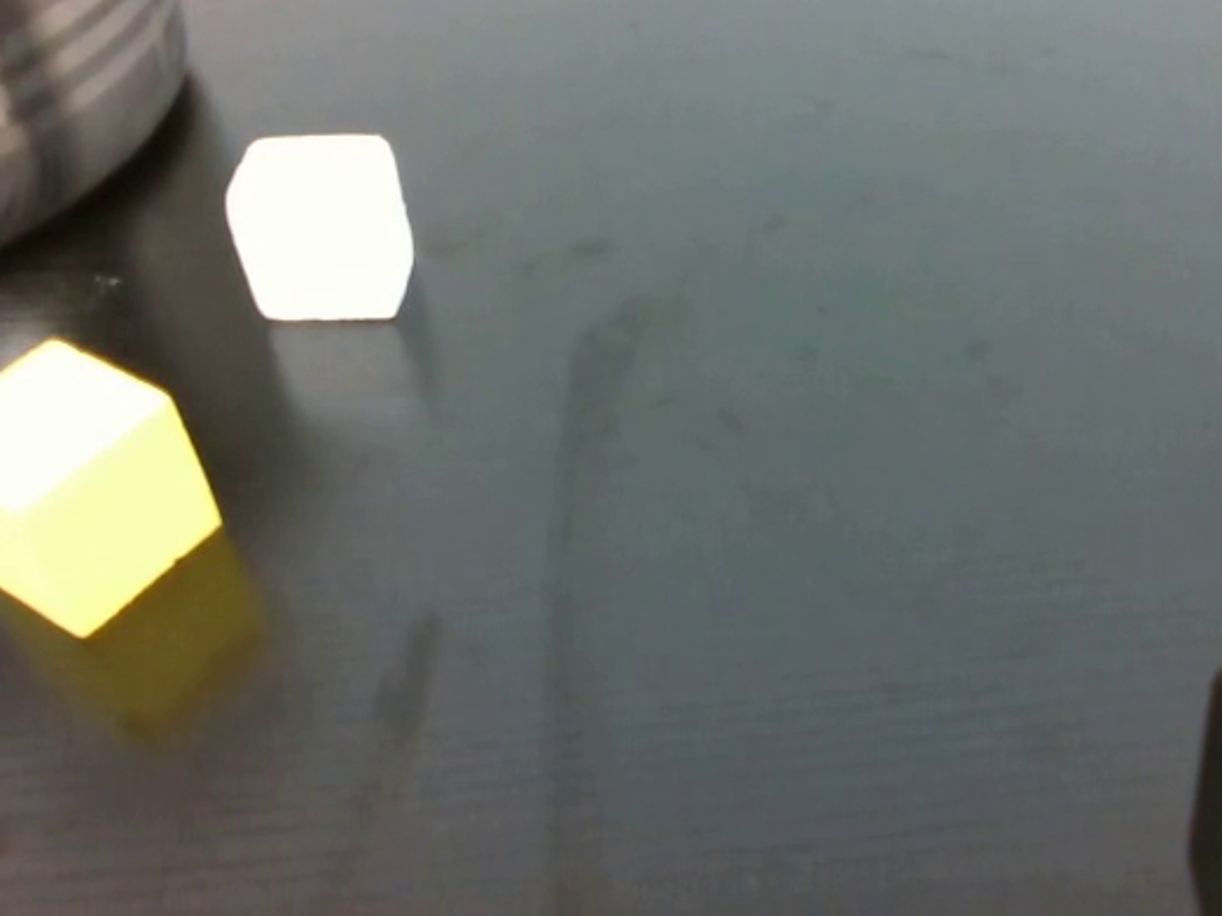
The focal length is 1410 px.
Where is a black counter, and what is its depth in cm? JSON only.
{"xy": [935, 262], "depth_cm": 39.2}
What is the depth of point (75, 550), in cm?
29.4
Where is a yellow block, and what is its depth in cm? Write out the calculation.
Position in the image: (94, 482)
Endpoints: (110, 363), (110, 620)
Span in the image = 620 - 363 = 257 px
Actual span ≈ 5.5 cm
Depth = focal length * actual span / span in the image = 1410 * 5.5 / 257 = 30.2 cm
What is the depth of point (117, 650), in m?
0.300
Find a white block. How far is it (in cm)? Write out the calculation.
Position in the image: (323, 225)
Endpoints: (318, 136), (318, 321)
Span in the image = 321 - 136 = 185 px
Actual span ≈ 5.0 cm
Depth = focal length * actual span / span in the image = 1410 * 5.0 / 185 = 38.1 cm
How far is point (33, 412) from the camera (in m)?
0.296
